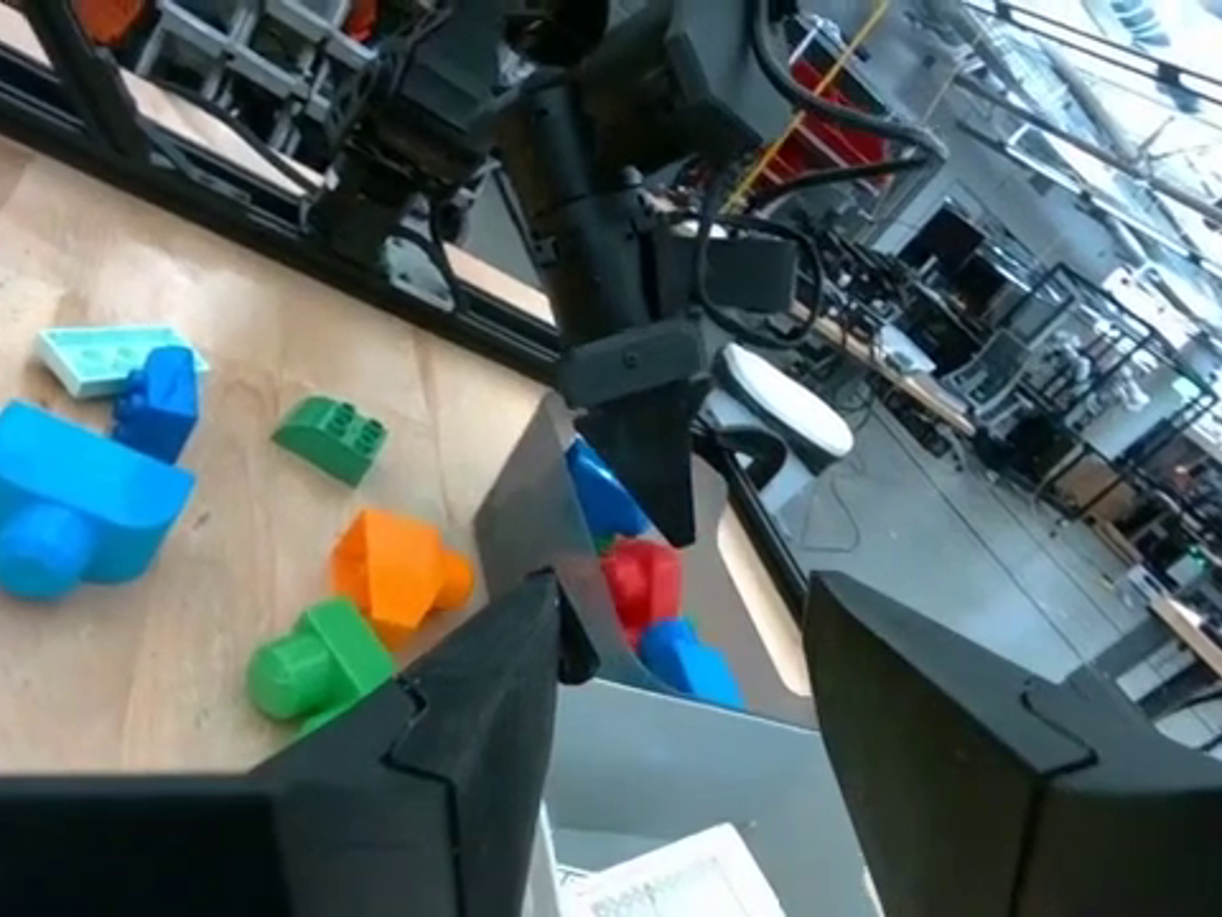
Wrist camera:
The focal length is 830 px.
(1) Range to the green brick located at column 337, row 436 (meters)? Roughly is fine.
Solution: roughly 0.40 m
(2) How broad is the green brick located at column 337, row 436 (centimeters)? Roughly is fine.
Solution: roughly 4 cm
